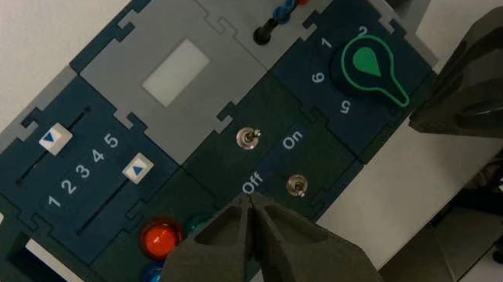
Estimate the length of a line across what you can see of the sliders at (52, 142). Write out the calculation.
True span ≈ 1.9 cm
Opposite edges: (46, 150), (65, 128)
Apparent span = √((65 − 46)² + (150 − 128)²) = 29 px
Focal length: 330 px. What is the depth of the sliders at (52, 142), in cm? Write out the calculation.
Distance = focal length × true span ÷ apparent span = 330 × 1.9 ÷ 29 = 21.6 cm
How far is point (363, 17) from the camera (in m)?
0.264
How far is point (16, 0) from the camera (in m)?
0.311
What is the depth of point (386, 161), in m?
0.360
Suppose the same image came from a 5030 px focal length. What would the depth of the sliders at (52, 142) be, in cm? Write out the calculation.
Distance = focal length × true span ÷ apparent span = 5030 × 1.9 ÷ 29 = 329.6 cm
